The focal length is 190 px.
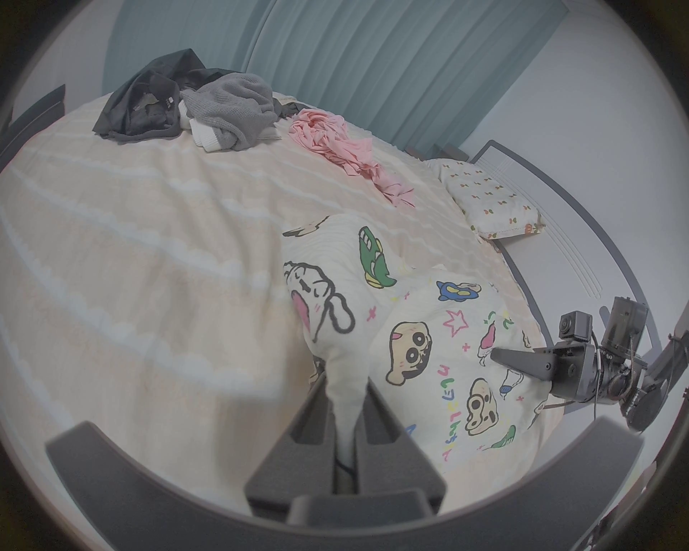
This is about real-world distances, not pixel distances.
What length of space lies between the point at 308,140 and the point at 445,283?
15.31 inches

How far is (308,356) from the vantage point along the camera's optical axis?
0.128 m

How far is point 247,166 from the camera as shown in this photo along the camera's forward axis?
0.711ft

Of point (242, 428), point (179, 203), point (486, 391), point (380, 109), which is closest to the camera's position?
point (242, 428)

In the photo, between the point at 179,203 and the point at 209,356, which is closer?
the point at 209,356

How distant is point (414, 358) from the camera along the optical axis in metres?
0.112

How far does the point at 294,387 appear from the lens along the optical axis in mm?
110

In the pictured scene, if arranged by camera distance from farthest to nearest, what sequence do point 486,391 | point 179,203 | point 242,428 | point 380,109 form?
point 380,109 > point 179,203 > point 486,391 > point 242,428

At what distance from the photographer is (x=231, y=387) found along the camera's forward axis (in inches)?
3.66

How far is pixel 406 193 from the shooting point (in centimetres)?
41.2

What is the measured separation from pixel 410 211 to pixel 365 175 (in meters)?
0.126

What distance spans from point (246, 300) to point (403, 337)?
0.114m

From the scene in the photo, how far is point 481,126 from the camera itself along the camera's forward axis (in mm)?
979

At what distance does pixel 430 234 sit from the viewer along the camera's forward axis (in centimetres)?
36.4

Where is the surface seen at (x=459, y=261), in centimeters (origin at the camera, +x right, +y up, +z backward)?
(25.1, 3.1, -36.4)

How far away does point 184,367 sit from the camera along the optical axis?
85 millimetres

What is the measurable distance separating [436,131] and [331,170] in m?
1.491

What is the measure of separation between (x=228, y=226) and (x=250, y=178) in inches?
3.72

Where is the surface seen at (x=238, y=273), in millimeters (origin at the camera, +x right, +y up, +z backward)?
(-83, 2, -136)

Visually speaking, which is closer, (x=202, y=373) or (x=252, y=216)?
(x=202, y=373)

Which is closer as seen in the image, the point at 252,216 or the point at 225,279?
the point at 225,279

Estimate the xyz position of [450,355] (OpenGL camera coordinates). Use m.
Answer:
(0.083, -0.061, -0.124)

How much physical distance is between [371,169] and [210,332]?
1.297 feet
